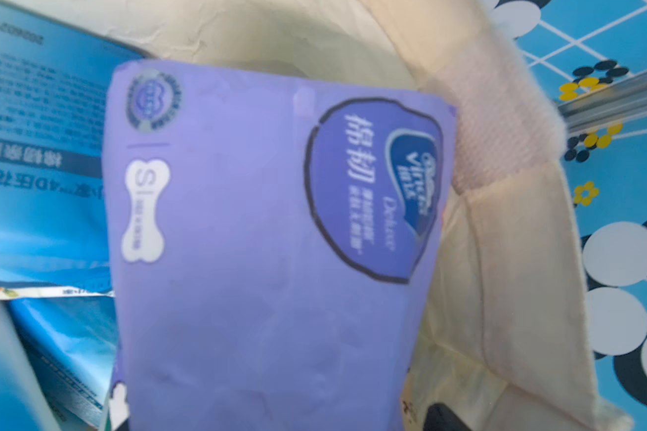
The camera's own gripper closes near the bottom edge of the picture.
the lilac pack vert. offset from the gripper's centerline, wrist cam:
6.4cm up
